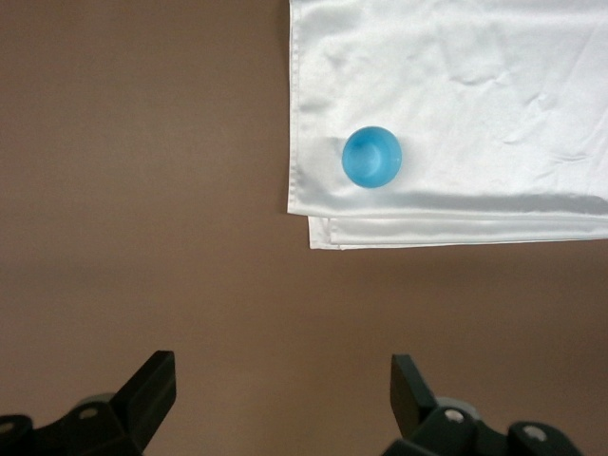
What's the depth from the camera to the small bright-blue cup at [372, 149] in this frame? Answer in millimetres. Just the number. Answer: 507
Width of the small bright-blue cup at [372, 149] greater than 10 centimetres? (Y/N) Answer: N
